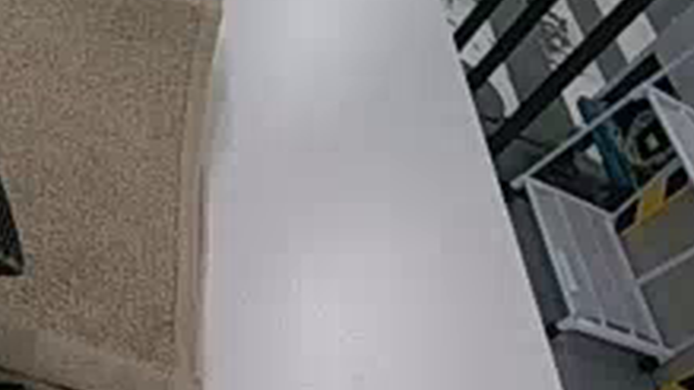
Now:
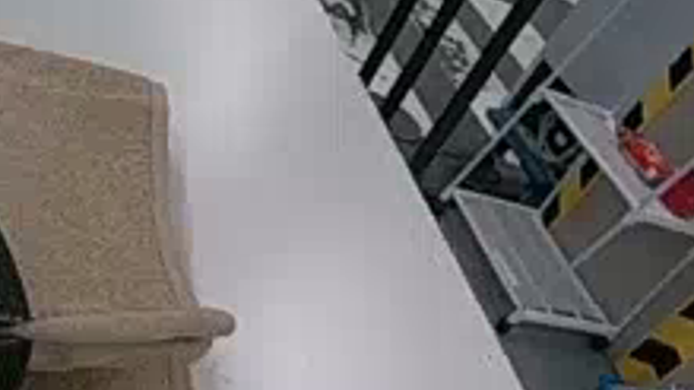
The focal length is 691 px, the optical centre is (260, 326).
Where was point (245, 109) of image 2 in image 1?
[319, 65]
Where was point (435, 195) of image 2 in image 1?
[508, 181]
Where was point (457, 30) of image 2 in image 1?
[564, 7]
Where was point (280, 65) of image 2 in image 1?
[368, 18]
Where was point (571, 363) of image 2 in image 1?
[616, 380]
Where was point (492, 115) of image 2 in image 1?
[583, 105]
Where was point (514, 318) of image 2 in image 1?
[565, 325]
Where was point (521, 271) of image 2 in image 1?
[583, 276]
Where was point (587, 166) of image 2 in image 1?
[676, 176]
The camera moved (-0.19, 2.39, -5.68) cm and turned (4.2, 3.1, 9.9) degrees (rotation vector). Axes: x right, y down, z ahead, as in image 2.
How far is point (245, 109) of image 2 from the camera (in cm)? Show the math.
Match in image 1: (319, 65)
Lens distortion: small
Corrected for the turn = (319, 65) rotated by (-4.2, -3.1, -9.9) degrees = (240, 119)
Disparity in y = 119 − 109 = 10 px
Pixels from centre = 119 − 326 = -207 px
Depth = (focal length × move down − pixels from centre × move ahead) ÷ disparity = (691 × 2.39 − (-207) × (-5.68)) ÷ 10 = (1651.49 − 1175.76) ÷ 10 = 475.73 ÷ 10 = 47.6 cm
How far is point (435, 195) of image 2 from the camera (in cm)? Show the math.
Match in image 1: (508, 181)
Lens distortion: small
Corrected for the turn = (508, 181) rotated by (-4.2, -3.1, -9.9) degrees = (440, 199)
Disparity in x = 440 − 435 = 5 px, too small to triangulate
Depth ≈ 228.9 cm
